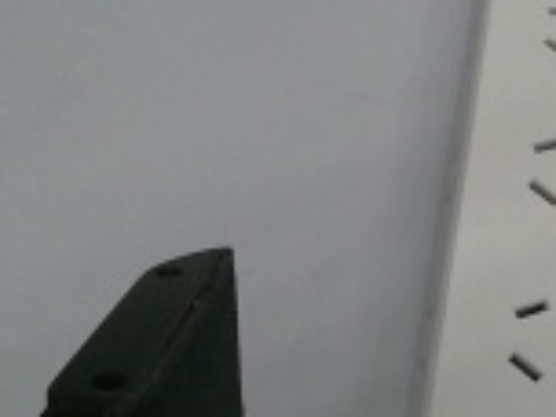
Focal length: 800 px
Q: Work out whether the point at (481,184) or the point at (470,20) is the more distant one.
A: The point at (470,20)
Q: Which has the larger depth value, the point at (360,1) or the point at (89,393)?
A: The point at (360,1)
Q: What is the distance between the camera and the point at (283,312)? (in cm)
A: Roughly 19.5 centimetres
Q: Let me check the distance from the point at (481,184) to the point at (71,166). (in cm)
A: Roughly 10.5 centimetres
Q: What distance separates the point at (451,144) from the camera? (in cm)
A: Roughly 21.4 centimetres
Q: What's the depth to the point at (71,166)? (in cm)
A: Roughly 21.6 centimetres
